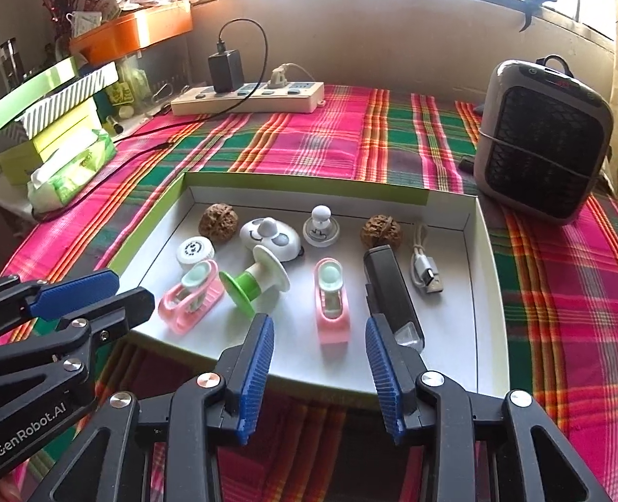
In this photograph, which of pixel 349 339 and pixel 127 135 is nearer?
pixel 349 339

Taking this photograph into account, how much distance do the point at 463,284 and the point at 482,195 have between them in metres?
0.113

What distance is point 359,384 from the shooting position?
0.491ft

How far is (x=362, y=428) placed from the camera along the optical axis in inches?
5.28

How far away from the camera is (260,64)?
0.535 meters

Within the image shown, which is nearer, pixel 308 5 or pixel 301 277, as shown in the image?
pixel 301 277

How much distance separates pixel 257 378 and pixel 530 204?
25.5cm

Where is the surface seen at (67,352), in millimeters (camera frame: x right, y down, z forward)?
(-89, 38, 80)

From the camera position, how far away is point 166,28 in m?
0.417

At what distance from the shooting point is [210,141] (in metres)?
0.355

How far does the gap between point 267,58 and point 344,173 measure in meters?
0.418

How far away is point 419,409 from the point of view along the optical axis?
70 millimetres

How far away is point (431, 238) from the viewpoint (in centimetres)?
21.3

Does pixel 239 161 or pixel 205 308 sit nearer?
pixel 205 308

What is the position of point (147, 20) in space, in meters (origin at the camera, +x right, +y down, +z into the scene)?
(-0.295, -0.413, 0.366)

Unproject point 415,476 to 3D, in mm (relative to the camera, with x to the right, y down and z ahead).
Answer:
(52, 113, 113)

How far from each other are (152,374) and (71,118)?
0.461 metres

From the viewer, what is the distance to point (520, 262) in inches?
7.59

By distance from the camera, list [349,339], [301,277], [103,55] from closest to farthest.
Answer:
[349,339] → [301,277] → [103,55]

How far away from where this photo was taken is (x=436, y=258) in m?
0.201

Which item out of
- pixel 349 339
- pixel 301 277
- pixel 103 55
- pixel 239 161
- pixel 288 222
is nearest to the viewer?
pixel 349 339

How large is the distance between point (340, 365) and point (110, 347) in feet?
0.518

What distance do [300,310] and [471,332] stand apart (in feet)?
0.353
